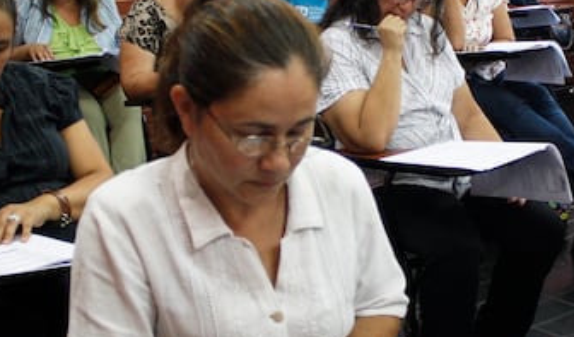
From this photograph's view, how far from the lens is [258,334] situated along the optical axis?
5.08 ft

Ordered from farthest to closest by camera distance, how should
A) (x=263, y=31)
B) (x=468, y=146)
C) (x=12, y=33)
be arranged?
(x=468, y=146) > (x=12, y=33) > (x=263, y=31)

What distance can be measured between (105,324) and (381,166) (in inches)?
60.7

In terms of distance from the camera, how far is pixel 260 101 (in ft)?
4.80

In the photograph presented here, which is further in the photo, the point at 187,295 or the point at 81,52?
the point at 81,52

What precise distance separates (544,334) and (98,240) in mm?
2516

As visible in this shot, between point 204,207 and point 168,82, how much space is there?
0.63 feet

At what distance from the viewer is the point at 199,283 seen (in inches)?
60.7

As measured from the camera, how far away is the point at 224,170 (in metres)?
1.53

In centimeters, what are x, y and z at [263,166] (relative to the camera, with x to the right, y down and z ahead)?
(-3, 0, 149)

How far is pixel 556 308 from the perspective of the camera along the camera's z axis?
393 centimetres

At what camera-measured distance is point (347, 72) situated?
3.21 metres

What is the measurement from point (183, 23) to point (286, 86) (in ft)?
0.70

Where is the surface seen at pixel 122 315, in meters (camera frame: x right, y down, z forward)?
(-0.23, 0.21, 1.52)

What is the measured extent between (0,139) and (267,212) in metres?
1.19

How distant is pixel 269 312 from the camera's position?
5.13 ft

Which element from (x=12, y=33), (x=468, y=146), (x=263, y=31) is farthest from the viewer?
(x=468, y=146)

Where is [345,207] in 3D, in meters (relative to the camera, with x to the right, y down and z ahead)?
(0.09, 0.06, 1.69)

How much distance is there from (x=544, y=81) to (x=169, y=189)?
10.9 ft

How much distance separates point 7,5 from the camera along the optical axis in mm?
2536

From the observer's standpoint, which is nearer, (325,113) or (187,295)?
(187,295)

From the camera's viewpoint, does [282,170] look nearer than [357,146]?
Yes

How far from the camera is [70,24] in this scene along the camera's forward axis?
534 centimetres
